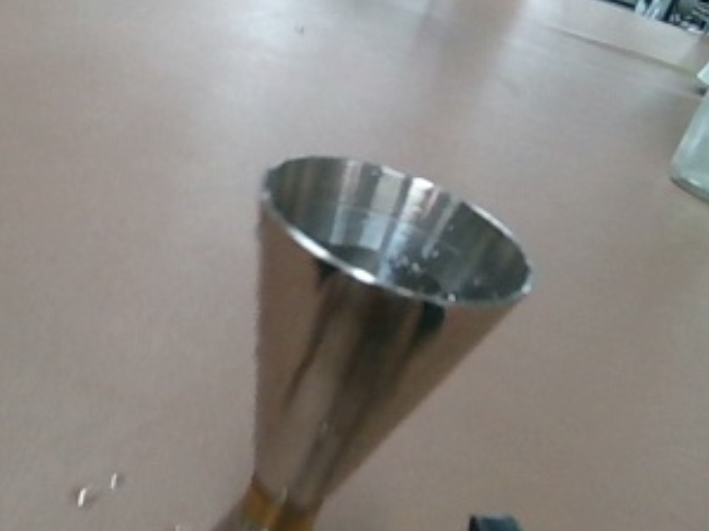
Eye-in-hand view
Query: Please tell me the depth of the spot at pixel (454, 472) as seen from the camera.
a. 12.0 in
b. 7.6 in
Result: a
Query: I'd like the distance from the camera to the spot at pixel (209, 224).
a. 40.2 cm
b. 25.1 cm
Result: a
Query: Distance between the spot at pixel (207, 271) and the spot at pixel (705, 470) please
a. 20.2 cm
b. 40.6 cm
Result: a
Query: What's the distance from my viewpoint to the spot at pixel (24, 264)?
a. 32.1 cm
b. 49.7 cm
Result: a
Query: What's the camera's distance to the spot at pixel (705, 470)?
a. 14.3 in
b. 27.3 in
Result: a
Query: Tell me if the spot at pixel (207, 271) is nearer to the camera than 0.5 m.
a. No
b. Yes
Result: b
